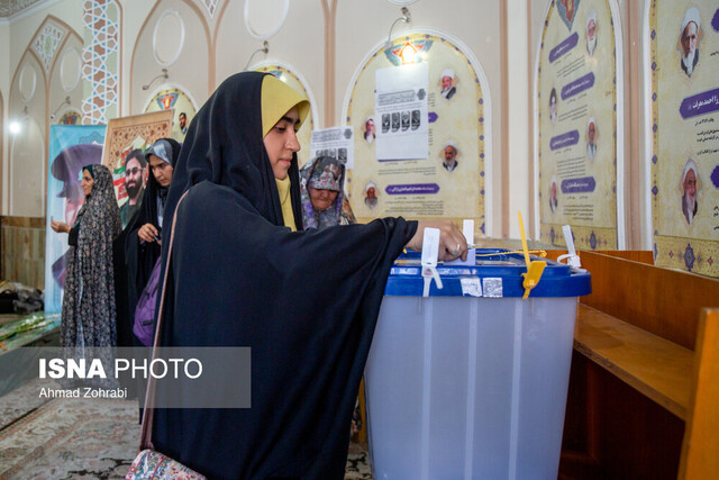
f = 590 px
What is the depth separation between the bag strap seen at (155, 345) and point (353, 129), the farther of the two?
1. 4.70 meters
2. 2.76 meters
=> 2
farther from camera: point (218, 262) than the woman in black hijab seen at (149, 219)?
1. Yes
2. No
=> 2
Between the blue ballot box lid and point (96, 300), which is at greater depth?
1. point (96, 300)
2. the blue ballot box lid
=> 1
